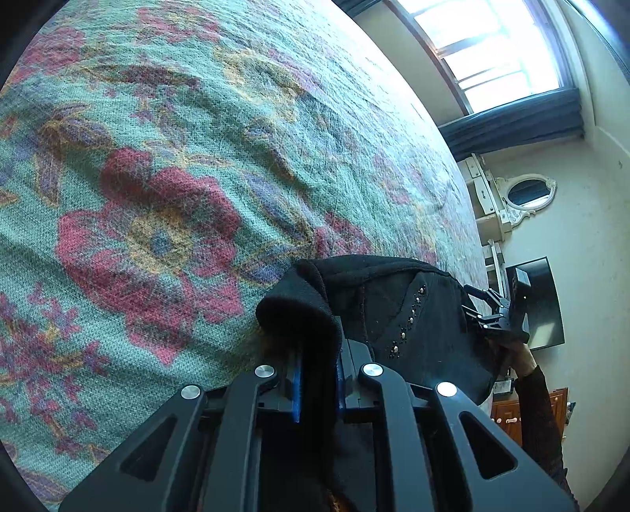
### From the camera, how far is the floral bedspread at 177,177 (millimeters)?
102 millimetres

### checking depth order, the surface at 195,219 or the surface at 497,315 nearer the camera?
the surface at 195,219

### Which is the more faraway one, the surface at 461,87 or the surface at 193,97?
the surface at 461,87

### How far into the scene is the surface at 150,167, counting from the camera (millimeters)?
91 millimetres

### Tell me the distance between the camera and the surface at 227,236. Use millimeters.
120 millimetres

### How far is the surface at 338,168 from me, looking through this camera (millimeters)?
208 millimetres

